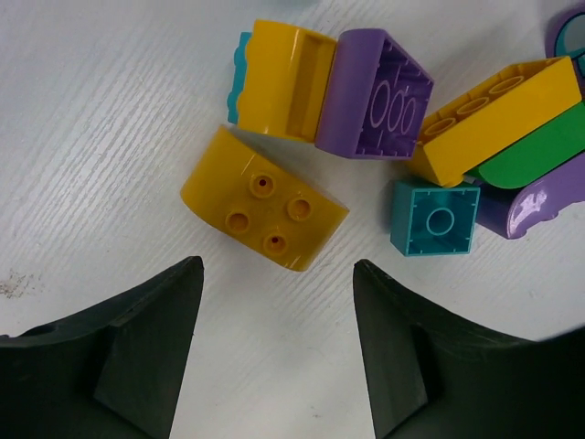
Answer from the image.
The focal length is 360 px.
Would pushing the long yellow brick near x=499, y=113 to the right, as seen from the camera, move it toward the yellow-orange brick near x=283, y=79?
no
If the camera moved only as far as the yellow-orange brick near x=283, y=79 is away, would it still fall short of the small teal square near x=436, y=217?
yes
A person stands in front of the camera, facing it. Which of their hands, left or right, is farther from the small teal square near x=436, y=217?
right
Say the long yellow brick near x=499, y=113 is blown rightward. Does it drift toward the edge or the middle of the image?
the edge
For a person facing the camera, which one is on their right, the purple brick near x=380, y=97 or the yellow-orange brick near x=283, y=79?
the yellow-orange brick
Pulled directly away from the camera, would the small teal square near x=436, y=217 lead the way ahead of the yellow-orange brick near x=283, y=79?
yes
